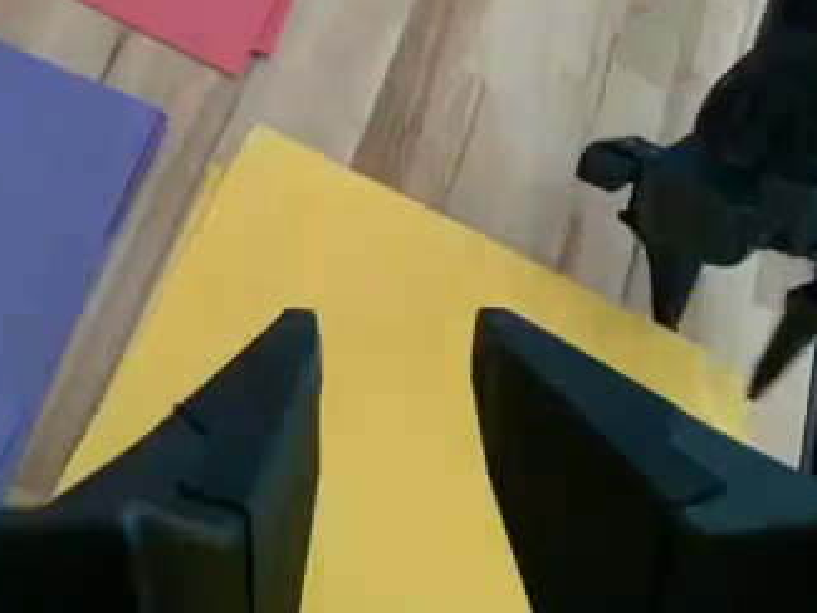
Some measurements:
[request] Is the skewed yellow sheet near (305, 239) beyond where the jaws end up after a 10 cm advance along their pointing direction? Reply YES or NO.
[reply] YES
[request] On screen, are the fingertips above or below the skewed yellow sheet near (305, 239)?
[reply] Below
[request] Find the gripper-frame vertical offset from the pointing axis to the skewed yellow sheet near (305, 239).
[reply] Down by 10.6 cm
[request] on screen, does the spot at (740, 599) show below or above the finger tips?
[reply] Below
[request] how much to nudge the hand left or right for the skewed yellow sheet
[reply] Left by 2.5 cm
